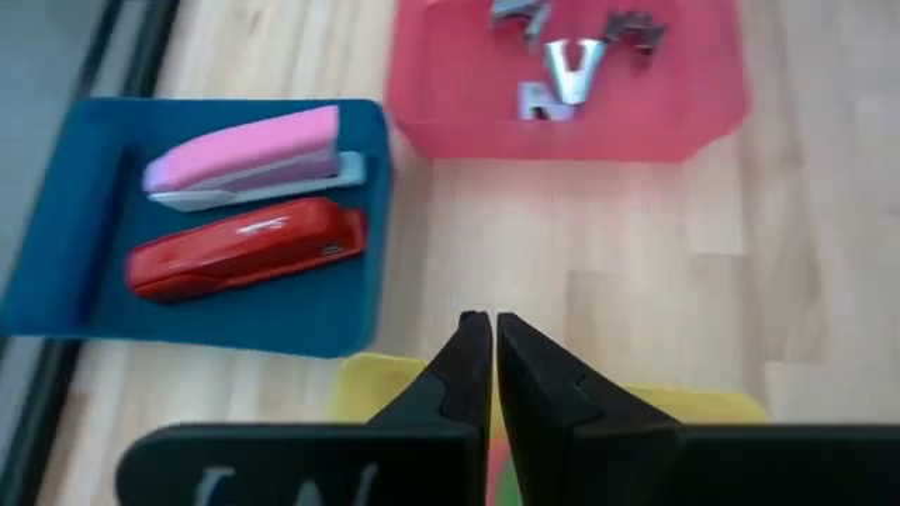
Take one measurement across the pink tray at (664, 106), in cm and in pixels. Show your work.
Physical span ≈ 24.9 cm
Edge pixels: (388, 80), (743, 80)
Span in pixels = 743 - 388 = 355 px
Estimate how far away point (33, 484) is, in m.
0.334
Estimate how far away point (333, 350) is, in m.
0.348
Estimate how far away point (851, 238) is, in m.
0.342
